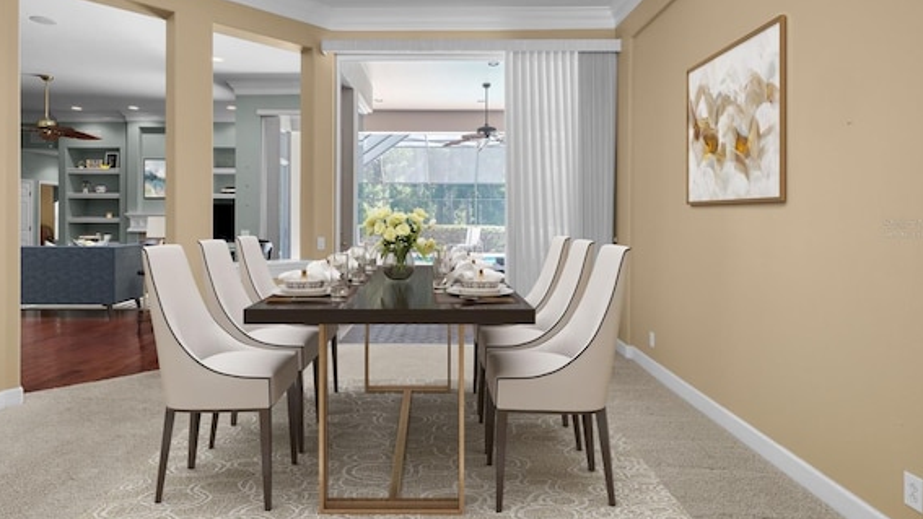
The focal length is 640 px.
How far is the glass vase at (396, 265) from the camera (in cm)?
308.1
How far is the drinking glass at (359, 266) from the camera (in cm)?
331.6
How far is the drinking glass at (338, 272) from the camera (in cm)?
289.3
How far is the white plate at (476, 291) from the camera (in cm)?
239.6
